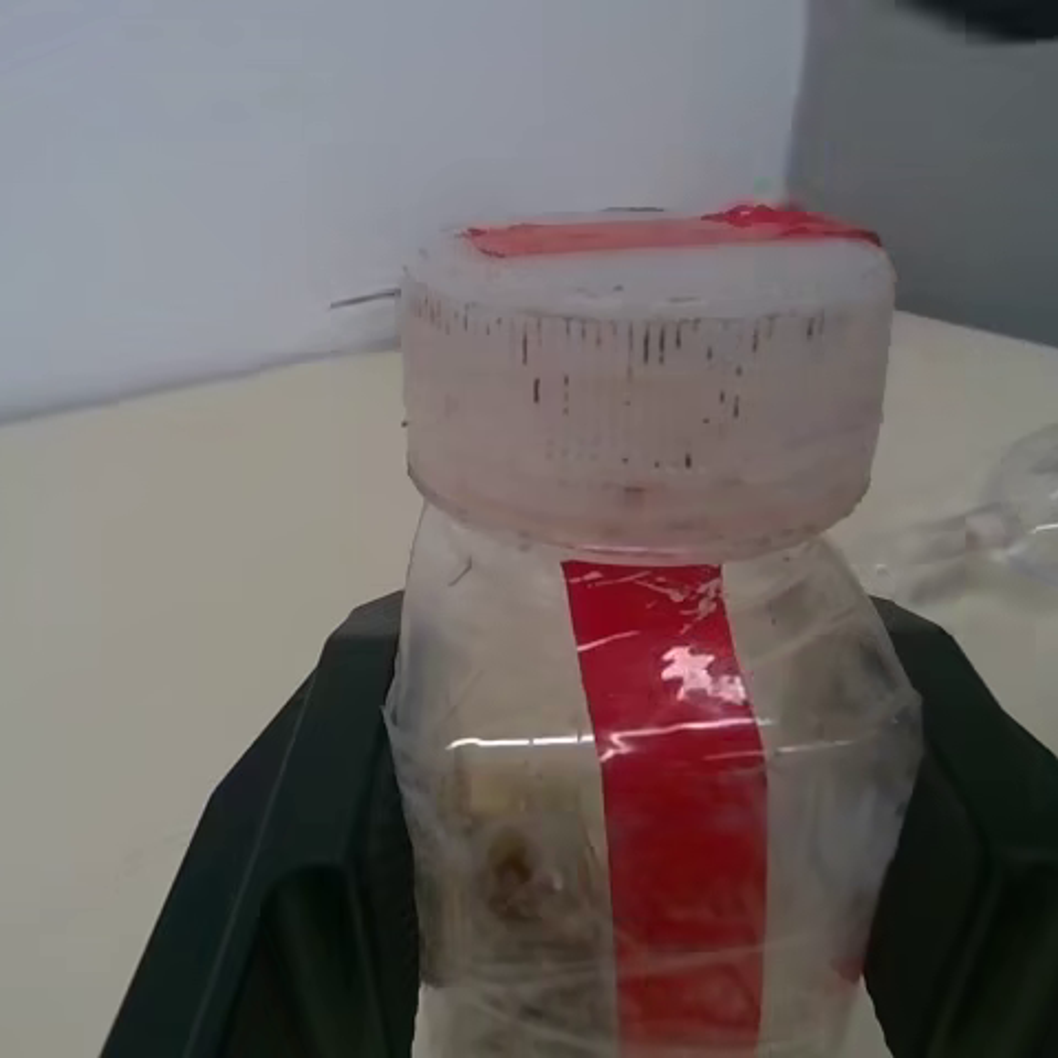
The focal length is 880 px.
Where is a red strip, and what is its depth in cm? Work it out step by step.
Pixel: (666, 699)
Edge pixels: (604, 812), (766, 792)
Size in the image = sqrt((766 - 604)^2 + (812 - 792)^2) = 163 px
Actual size: about 1.1 cm
Depth = focal length * actual size / size in the image = 880 * 1.1 / 163 = 5.9 cm
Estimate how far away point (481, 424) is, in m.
0.061
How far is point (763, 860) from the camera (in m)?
0.062
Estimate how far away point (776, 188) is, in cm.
85.9
